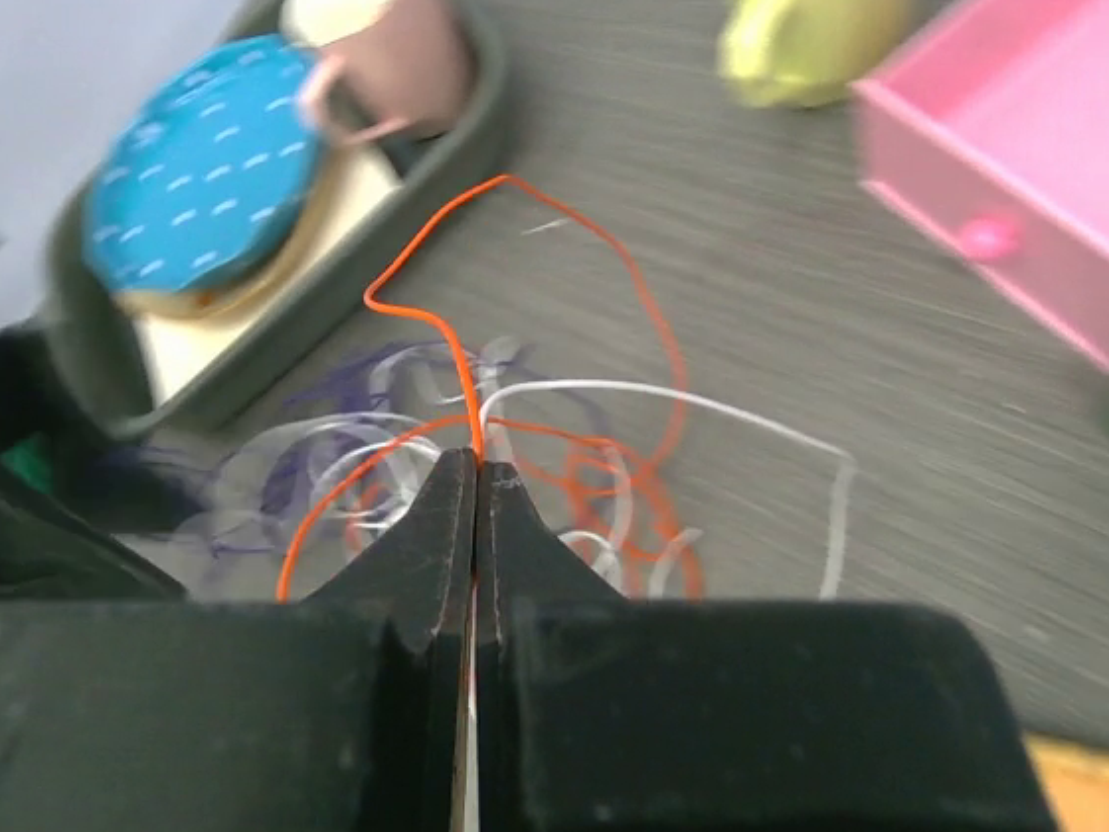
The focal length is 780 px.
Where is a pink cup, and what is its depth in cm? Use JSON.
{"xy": [366, 2], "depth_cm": 43.5}
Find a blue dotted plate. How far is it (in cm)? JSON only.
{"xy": [200, 186], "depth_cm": 51.8}
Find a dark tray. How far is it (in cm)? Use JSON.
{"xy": [89, 334], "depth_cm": 54.4}
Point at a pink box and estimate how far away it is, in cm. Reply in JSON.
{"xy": [991, 117], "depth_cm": 36.2}
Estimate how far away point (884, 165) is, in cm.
35.6
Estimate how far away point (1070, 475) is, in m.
0.303
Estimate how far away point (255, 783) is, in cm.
3.0
